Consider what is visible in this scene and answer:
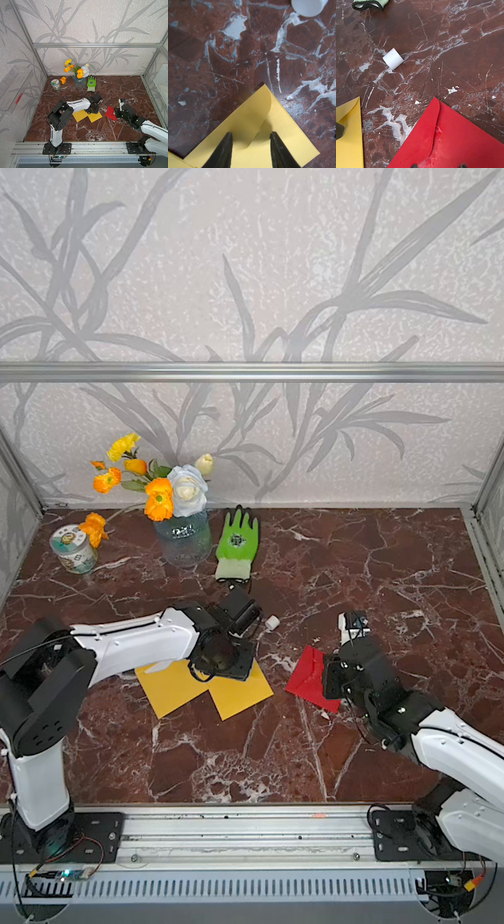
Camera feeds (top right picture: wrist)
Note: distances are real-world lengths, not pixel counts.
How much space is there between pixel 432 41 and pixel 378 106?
123 millimetres

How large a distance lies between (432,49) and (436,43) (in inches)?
0.45

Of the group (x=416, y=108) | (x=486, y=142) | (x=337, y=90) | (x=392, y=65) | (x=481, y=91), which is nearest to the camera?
(x=486, y=142)

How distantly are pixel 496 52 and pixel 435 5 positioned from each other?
0.138 meters

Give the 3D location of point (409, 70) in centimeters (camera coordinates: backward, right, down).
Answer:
(-24.0, -1.5, -2.0)

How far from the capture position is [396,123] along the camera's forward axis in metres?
0.213

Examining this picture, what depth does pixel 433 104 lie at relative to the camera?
0.201 metres

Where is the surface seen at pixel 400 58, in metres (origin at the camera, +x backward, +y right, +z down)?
(-0.236, -0.028, -0.035)

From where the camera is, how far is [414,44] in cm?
25.5

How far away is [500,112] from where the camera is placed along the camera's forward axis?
0.171m

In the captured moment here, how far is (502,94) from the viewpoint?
6.97 inches

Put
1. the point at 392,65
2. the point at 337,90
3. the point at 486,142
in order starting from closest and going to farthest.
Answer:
the point at 486,142, the point at 392,65, the point at 337,90

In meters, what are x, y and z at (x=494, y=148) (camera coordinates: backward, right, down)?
(-0.159, 0.081, 0.065)

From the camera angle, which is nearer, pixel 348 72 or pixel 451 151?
pixel 451 151

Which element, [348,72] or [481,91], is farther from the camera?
[348,72]

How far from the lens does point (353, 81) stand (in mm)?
270

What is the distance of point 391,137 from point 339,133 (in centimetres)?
7.3

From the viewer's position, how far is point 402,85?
9.17 inches

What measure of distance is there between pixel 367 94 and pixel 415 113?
88 millimetres

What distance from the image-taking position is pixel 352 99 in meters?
0.254

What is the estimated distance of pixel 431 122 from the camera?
191 millimetres

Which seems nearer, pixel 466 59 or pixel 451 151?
pixel 451 151

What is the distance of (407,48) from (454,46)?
78 mm
